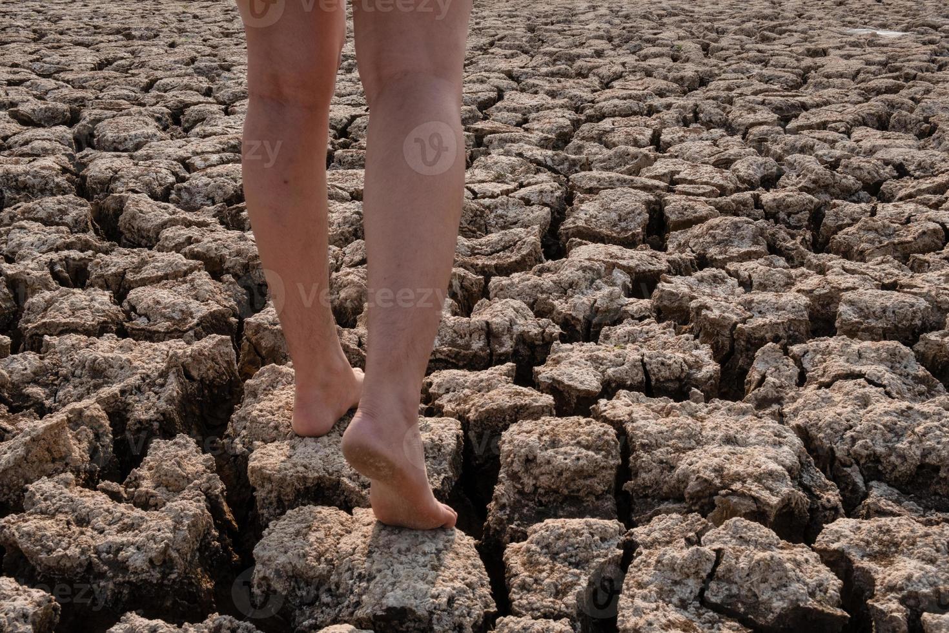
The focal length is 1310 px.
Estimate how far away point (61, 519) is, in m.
1.41
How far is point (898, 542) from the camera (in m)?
1.36
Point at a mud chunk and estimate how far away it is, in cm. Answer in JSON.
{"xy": [720, 465], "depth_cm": 144.6}
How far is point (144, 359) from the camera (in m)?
1.73
